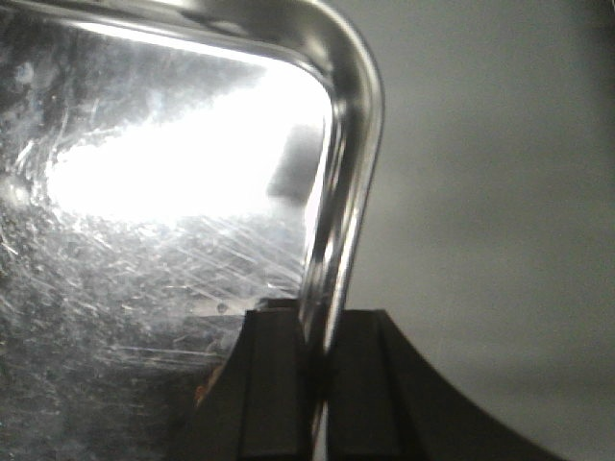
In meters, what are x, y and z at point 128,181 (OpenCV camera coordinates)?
(-0.050, -0.009, 0.135)

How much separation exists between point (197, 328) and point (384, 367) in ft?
0.216

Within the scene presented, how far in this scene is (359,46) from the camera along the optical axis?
0.460ft

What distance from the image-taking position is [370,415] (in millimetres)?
79

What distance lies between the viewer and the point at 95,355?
0.432 feet

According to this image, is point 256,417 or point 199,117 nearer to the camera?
point 256,417

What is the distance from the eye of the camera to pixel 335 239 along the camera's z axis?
139mm

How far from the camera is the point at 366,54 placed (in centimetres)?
14.2

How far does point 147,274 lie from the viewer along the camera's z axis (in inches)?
5.19

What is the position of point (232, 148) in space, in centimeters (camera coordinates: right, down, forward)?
(-2.1, -1.9, 13.4)

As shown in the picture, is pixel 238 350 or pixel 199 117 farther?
pixel 199 117

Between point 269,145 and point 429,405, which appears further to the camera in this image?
point 269,145

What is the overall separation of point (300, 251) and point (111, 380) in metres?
0.063

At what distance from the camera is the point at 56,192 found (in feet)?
0.445

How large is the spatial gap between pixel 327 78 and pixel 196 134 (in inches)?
1.66

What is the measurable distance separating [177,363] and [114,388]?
0.058ft

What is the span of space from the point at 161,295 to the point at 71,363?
0.101ft

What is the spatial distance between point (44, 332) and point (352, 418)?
0.097m

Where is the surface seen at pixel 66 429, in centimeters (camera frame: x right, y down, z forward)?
(-6.8, 6.1, 13.7)

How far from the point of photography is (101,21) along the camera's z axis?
0.444 ft

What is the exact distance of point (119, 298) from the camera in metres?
0.132
